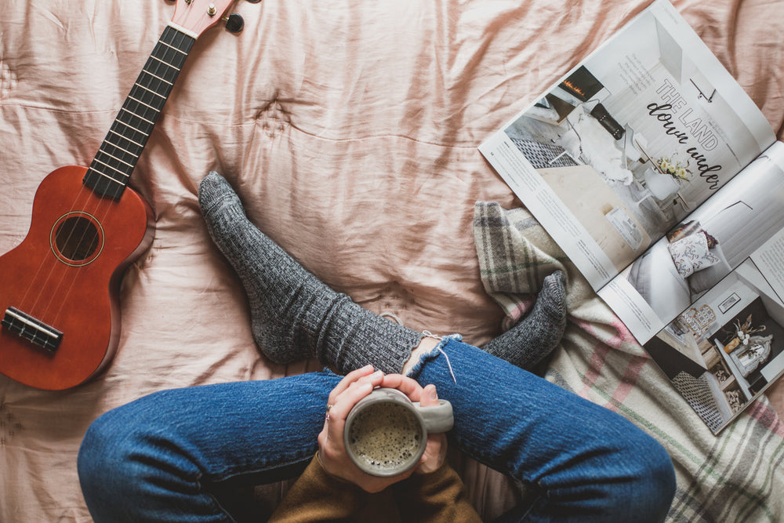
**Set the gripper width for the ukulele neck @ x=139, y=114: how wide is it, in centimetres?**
It's about 4 centimetres across.

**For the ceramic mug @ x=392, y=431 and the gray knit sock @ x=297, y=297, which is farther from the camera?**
That would be the gray knit sock.

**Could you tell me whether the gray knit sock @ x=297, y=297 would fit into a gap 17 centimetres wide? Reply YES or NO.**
YES

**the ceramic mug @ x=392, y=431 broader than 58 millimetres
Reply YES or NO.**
YES

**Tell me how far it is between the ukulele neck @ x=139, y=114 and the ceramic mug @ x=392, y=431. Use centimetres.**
About 44 centimetres apart.

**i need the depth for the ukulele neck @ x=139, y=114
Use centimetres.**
69 centimetres or so.

